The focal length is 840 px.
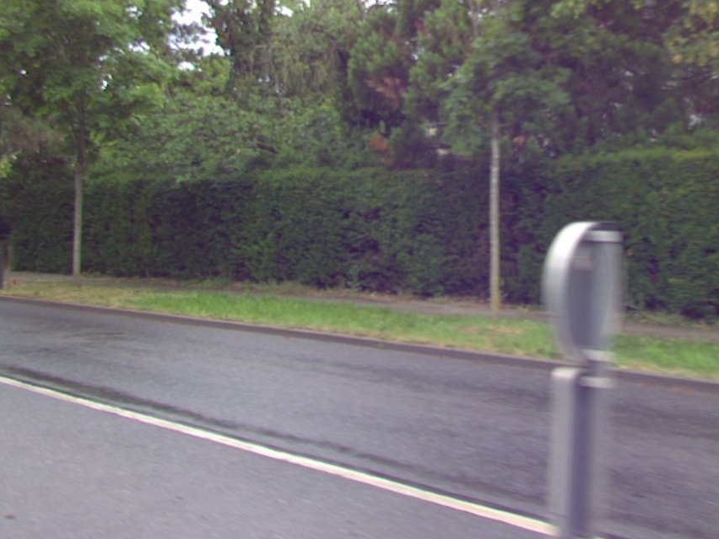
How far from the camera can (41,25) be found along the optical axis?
14775mm

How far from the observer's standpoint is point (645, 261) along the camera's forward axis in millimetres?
10953

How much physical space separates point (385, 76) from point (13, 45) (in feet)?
20.7

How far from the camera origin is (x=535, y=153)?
39.4 ft

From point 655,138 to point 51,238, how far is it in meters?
16.0

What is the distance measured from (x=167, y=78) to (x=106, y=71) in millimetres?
1818

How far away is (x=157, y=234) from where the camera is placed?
19.3 metres

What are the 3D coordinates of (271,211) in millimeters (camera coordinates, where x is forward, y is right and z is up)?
(16433, -1653, 1104)

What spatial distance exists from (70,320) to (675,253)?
9210 millimetres

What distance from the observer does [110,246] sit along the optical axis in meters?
20.5

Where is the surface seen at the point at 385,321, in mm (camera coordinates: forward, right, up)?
(11460, 377, -673)

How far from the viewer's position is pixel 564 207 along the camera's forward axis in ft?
38.7

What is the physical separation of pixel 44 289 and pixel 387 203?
8592 mm

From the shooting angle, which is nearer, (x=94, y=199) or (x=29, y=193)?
(x=94, y=199)

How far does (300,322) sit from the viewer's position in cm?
1127

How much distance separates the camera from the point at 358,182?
14.9m

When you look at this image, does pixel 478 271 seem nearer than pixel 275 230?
Yes

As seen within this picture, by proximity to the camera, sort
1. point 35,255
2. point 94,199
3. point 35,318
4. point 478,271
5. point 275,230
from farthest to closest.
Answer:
point 35,255, point 94,199, point 275,230, point 35,318, point 478,271

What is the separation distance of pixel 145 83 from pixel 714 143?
10248 millimetres

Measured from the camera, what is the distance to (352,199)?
14844 millimetres

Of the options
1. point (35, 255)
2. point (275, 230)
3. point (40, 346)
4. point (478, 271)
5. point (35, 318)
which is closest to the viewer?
point (40, 346)

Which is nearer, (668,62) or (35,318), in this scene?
(668,62)

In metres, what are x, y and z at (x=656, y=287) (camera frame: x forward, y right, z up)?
(10.93, 3.99, -0.25)
